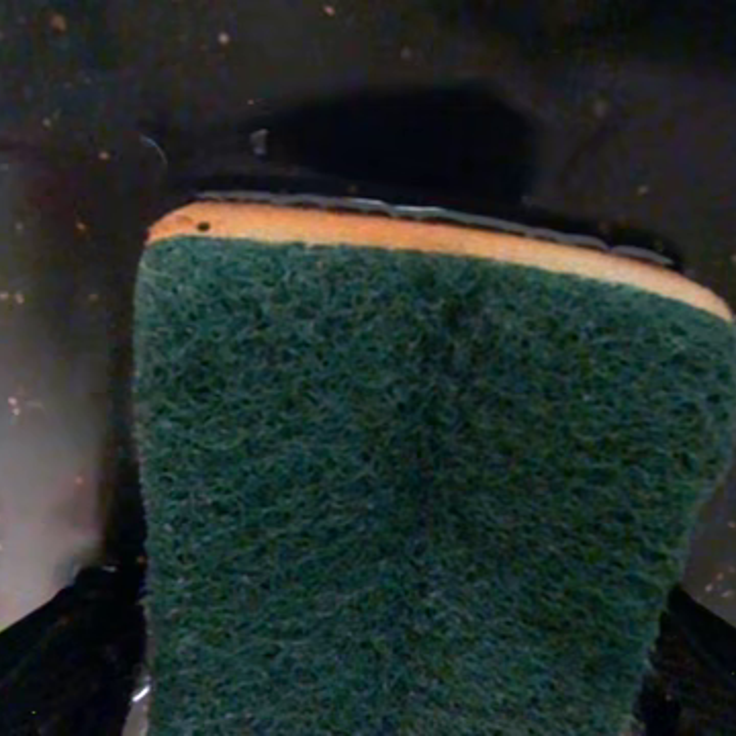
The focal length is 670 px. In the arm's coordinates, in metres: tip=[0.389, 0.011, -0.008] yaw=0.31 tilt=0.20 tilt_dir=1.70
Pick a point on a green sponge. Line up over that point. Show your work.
Green sponge: pixel (428, 491)
Spot straight below the gripper: (366, 605)
Error right in the image ≈ 0.007 m
Error up in the image ≈ 0.024 m
Image right, in the arm's axes = (cos(yaw), sin(yaw)) = (cos(0.31), sin(0.31)) = (0.952, 0.305)
Image up, in the arm's axes = (-sin(yaw), cos(yaw)) = (-0.305, 0.952)
Move = error right · image right + error up · image up = 0.007 · (0.952, 0.305) + 0.024 · (-0.305, 0.952) = (-0.001, 0.025) m
Target = tip + move = (0.389, 0.011) + (-0.001, 0.025) = (0.388, 0.036) m
Distance to move = √((-0.001)² + 0.025²) = 0.025 m
Lined up to begin with (within 0.02 m)? 0.025 ≥ 0.02, so no
